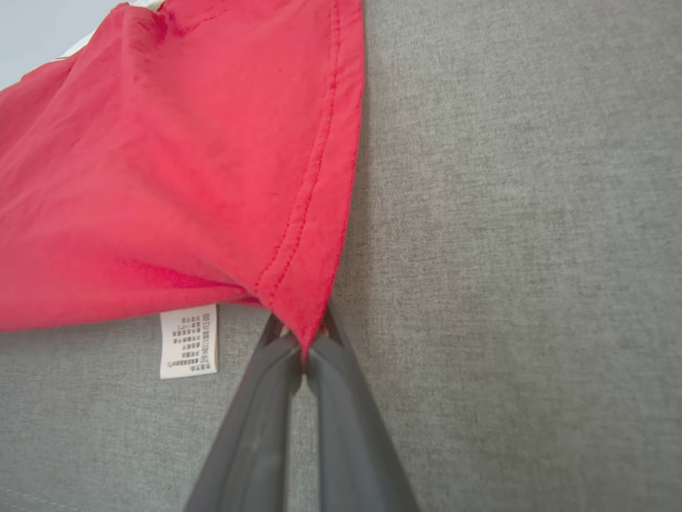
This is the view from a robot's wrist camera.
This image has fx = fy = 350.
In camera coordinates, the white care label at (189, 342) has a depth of 12.9 cm.
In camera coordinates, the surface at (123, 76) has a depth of 21.8 cm.
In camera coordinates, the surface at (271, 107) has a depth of 16.9 cm.
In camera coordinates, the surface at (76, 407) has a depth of 13.5 cm.
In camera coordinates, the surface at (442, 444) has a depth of 8.6 cm.
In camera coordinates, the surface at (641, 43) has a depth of 12.6 cm.
